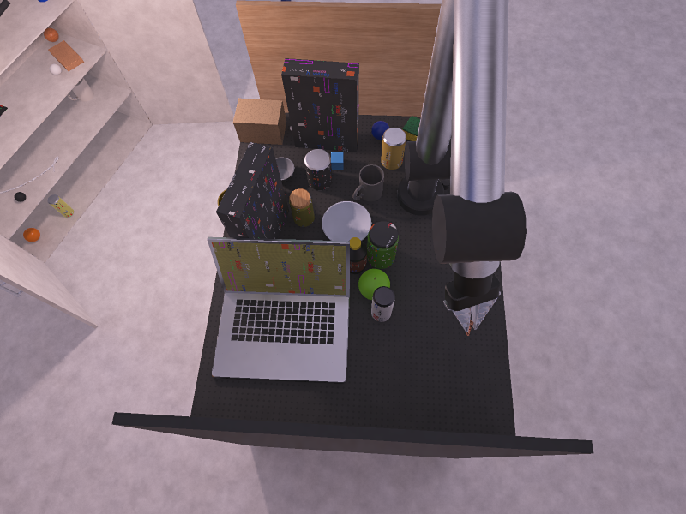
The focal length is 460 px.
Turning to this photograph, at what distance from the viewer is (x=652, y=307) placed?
6.590 feet

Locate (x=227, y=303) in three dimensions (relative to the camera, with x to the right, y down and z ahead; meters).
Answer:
(-0.307, 0.124, 1.229)

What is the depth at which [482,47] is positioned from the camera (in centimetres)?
64.7

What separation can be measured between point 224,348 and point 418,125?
2.836 feet

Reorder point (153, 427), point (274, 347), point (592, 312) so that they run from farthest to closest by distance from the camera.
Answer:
point (592, 312) → point (274, 347) → point (153, 427)

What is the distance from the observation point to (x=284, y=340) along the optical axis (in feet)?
3.88

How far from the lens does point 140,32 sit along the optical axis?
1.96 metres

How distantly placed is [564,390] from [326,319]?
48.08 inches

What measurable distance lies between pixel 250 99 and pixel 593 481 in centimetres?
183.5

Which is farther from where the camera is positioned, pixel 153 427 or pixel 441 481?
pixel 441 481

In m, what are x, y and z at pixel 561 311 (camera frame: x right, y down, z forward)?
(0.950, 0.237, 2.012)

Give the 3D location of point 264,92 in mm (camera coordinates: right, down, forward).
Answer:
(-290, -610, 1709)

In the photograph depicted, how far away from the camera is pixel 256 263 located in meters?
1.14

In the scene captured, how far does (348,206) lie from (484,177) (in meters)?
0.71

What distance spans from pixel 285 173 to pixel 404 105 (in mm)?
610

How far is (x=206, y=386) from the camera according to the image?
115.4cm

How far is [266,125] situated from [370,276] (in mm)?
564

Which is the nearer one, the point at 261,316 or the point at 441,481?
the point at 261,316

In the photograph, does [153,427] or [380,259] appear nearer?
[153,427]

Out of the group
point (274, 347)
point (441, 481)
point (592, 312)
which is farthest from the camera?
point (592, 312)

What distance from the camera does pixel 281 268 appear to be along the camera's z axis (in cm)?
115.4

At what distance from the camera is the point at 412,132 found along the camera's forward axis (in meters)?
1.41

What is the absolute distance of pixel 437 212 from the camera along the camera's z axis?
0.69 metres
